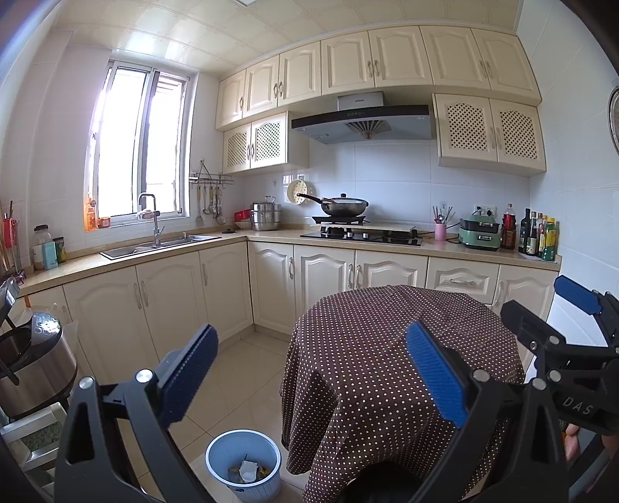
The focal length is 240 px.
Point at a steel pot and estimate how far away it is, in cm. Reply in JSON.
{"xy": [265, 212], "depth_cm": 193.8}
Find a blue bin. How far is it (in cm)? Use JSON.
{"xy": [228, 449], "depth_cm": 60.6}
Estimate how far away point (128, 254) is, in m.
1.012
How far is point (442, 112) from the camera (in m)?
1.089
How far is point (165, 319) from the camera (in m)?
1.121
